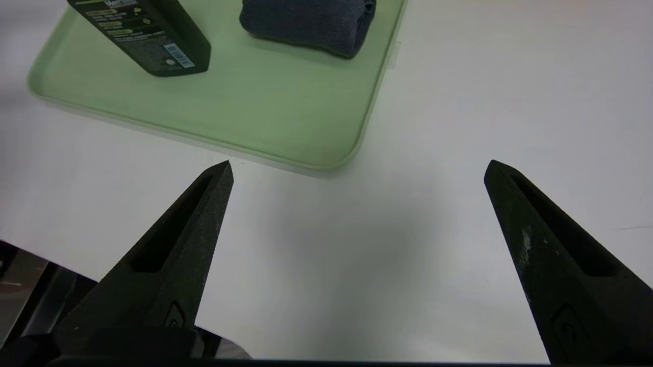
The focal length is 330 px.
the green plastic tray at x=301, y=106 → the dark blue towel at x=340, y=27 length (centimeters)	7.2
